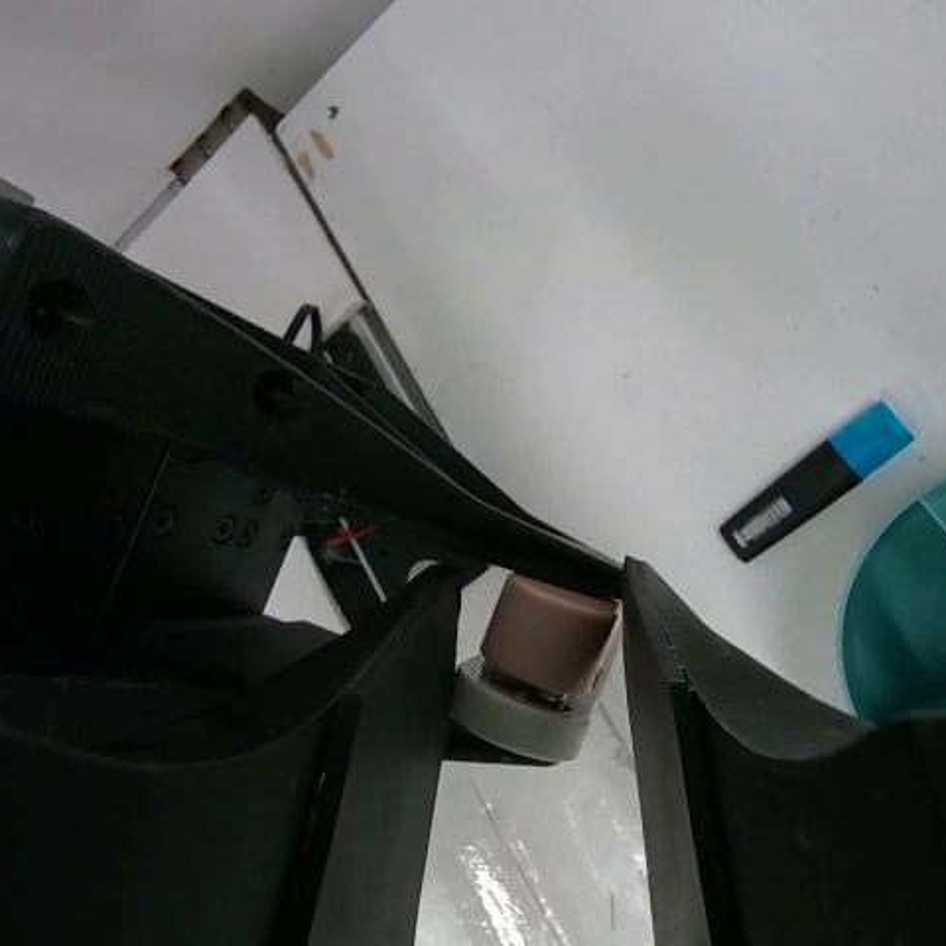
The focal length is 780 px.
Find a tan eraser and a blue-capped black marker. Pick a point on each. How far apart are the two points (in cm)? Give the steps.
Tan eraser: pixel (548, 631), depth ~ 14.3 cm
Blue-capped black marker: pixel (872, 438), depth ~ 37.8 cm
Gap across the image ~ 15.9 cm
Depth gap = 37.8 - 14.3 = 23.5 cm
Distance = sqrt(gap across the image**2 + depth gap**2) = sqrt(15.9**2 + 23.5**2) = 28.4 cm
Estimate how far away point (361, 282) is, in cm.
53.0
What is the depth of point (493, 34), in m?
0.498
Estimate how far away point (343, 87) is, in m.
0.546
